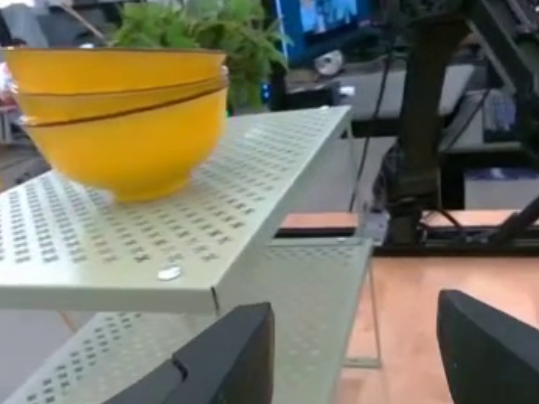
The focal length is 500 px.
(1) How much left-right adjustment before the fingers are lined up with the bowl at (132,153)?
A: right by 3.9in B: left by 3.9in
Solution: B: left by 3.9in
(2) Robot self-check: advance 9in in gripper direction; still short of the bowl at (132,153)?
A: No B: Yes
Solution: A: No
